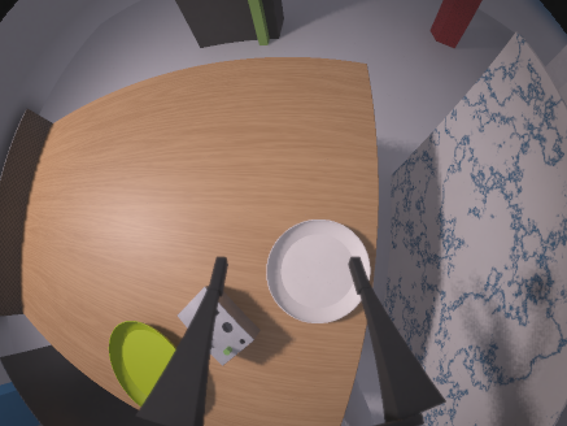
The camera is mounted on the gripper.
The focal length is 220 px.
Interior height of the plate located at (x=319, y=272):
1.3 cm
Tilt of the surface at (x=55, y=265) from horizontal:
0 degrees
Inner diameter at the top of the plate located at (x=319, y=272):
14.8 cm
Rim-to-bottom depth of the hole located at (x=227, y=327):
1.4 cm
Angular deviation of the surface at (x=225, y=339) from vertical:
88 degrees
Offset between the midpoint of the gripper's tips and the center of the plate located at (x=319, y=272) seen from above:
3.6 cm
